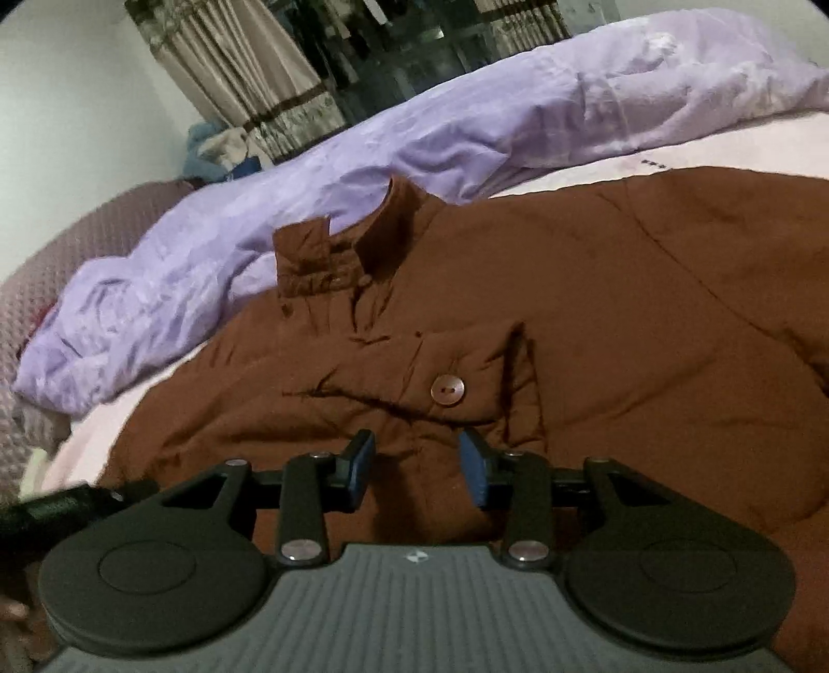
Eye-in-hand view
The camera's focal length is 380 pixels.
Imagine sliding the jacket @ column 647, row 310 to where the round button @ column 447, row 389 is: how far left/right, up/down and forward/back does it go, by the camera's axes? Left by 9.1cm / down by 3.5cm / forward by 1.8cm
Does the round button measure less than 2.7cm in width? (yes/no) Yes
